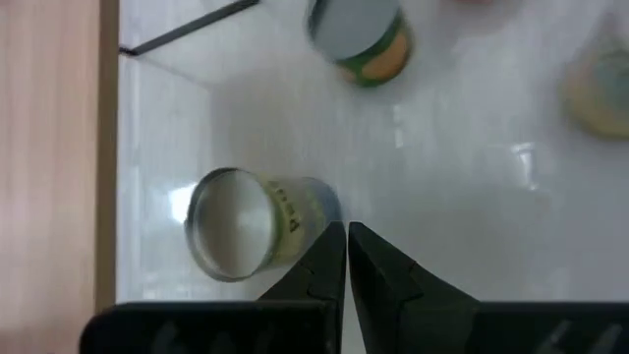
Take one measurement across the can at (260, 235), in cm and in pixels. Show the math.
Actual size ≈ 5.5 cm
Edge pixels: (256, 272), (268, 178)
Size in the image = √((268 - 256)² + (272 - 178)²) = 95 px
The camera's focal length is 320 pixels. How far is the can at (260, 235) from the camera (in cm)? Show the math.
Distance from the camera = focal length · actual size / size in the image = 320 · 5.5 / 95 = 18.5 cm
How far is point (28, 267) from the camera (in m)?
0.19
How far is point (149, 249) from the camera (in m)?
0.36
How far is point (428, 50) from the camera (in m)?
0.24
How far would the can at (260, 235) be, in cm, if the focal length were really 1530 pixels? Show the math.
Distance from the camera = focal length · actual size / size in the image = 1530 · 5.5 / 95 = 88.6 cm
